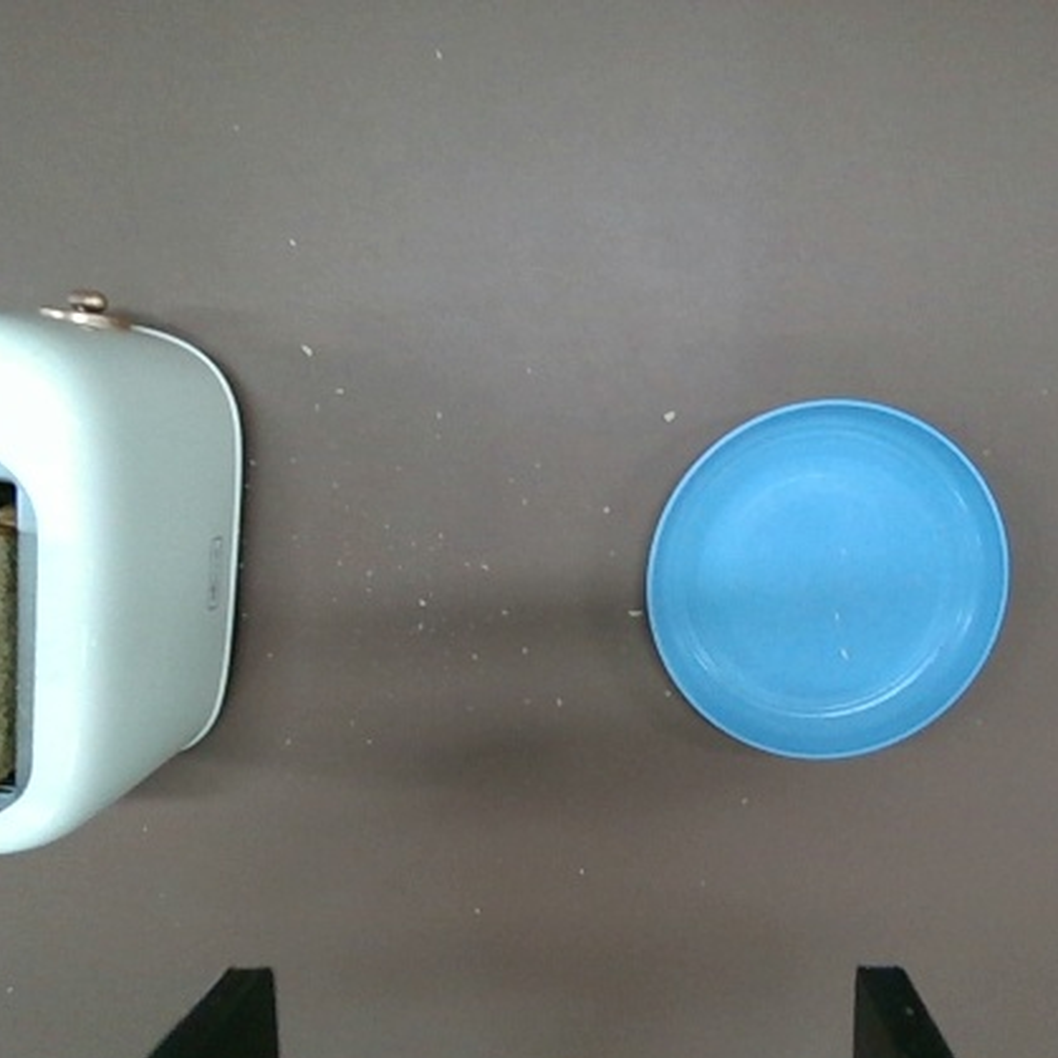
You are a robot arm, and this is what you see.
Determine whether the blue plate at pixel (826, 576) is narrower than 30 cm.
Yes
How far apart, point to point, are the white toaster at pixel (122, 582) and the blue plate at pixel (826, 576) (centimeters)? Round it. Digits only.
35
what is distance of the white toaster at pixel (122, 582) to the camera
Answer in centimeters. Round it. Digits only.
40
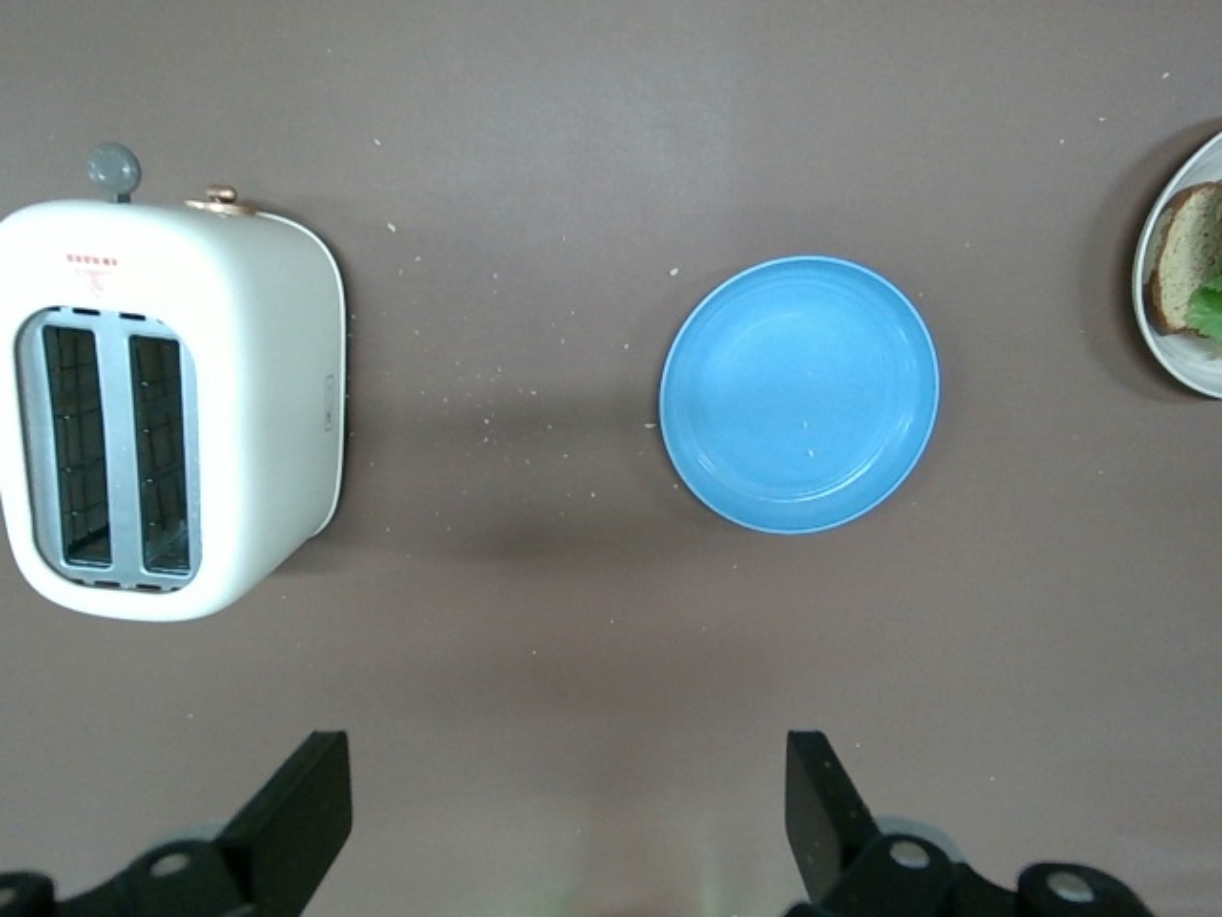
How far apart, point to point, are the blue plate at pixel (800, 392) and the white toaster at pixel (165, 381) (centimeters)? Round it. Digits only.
41
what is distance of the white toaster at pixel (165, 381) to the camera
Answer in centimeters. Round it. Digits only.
40
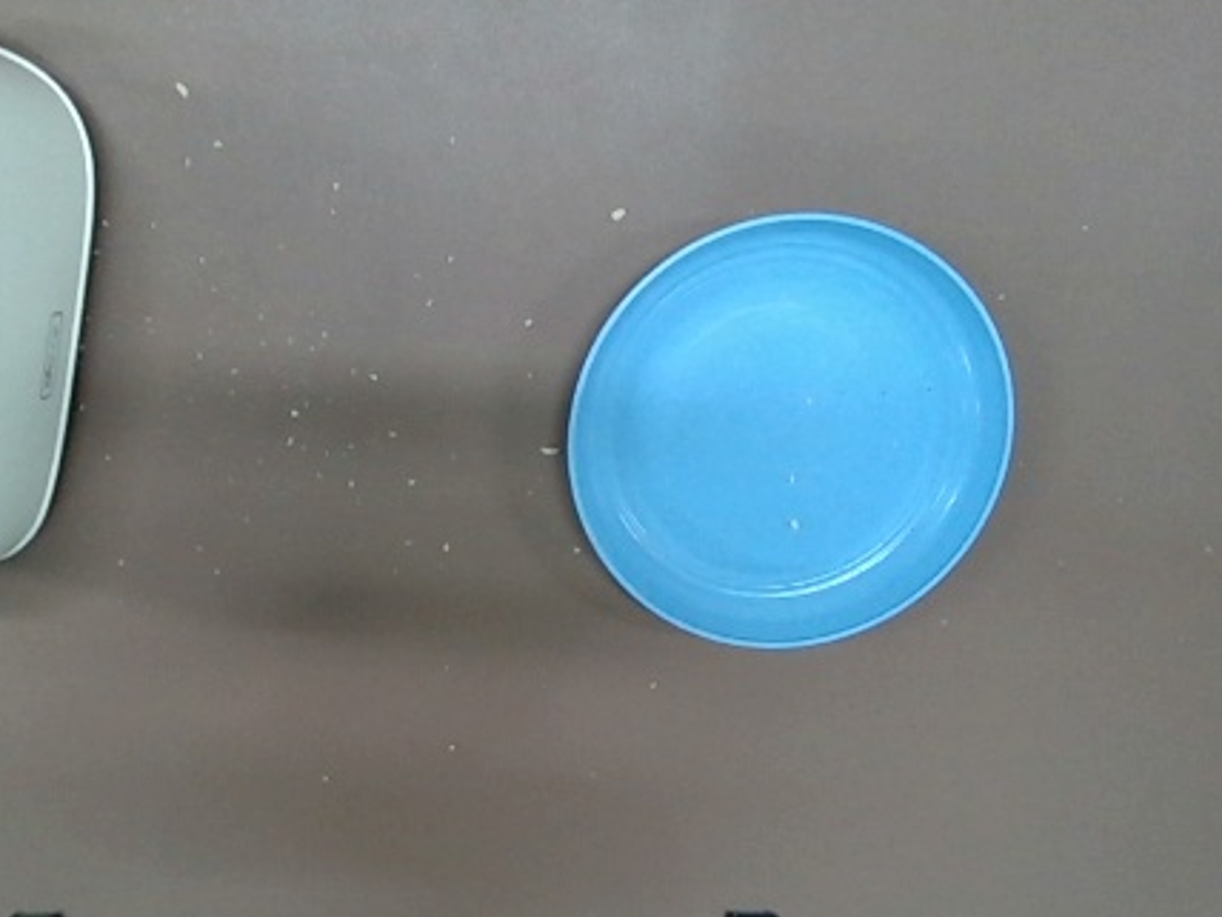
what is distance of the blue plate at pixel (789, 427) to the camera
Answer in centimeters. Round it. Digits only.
51
